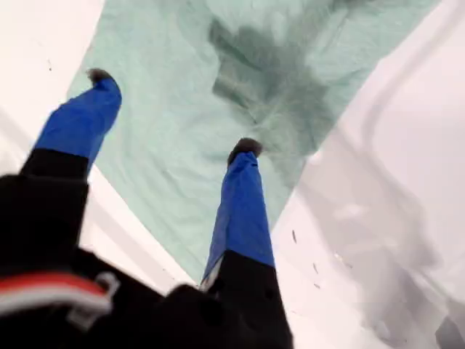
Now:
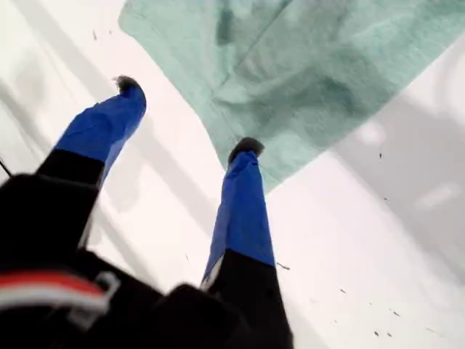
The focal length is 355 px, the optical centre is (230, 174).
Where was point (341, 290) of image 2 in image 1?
hidden
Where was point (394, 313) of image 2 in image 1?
hidden
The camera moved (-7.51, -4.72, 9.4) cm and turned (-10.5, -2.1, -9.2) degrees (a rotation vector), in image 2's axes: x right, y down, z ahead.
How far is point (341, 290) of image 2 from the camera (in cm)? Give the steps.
Same point in image 1: hidden, so can't triangulate
Depth ≈ 27.1 cm
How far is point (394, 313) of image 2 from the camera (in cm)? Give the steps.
Same point in image 1: hidden, so can't triangulate
Depth ≈ 25.1 cm
